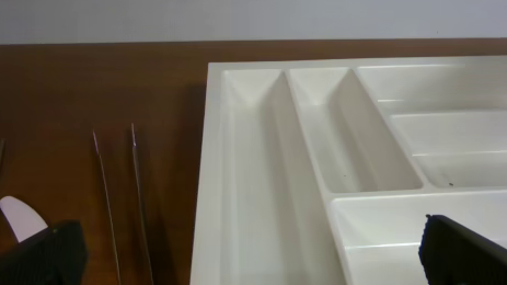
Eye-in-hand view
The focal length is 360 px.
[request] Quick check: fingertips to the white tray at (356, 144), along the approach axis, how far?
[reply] about 9.8 in
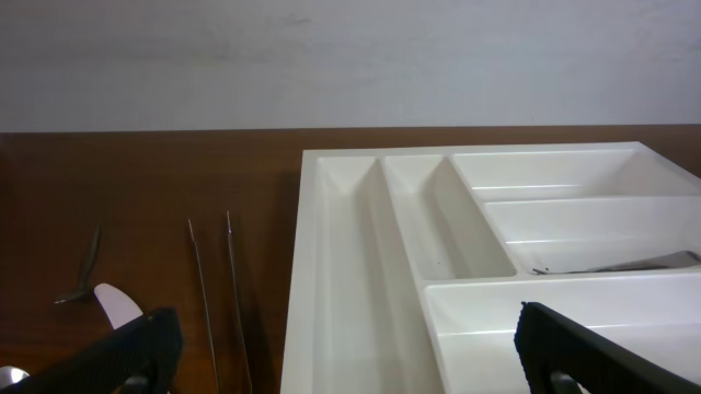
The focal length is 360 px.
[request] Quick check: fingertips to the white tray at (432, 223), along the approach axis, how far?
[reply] about 10.4 in
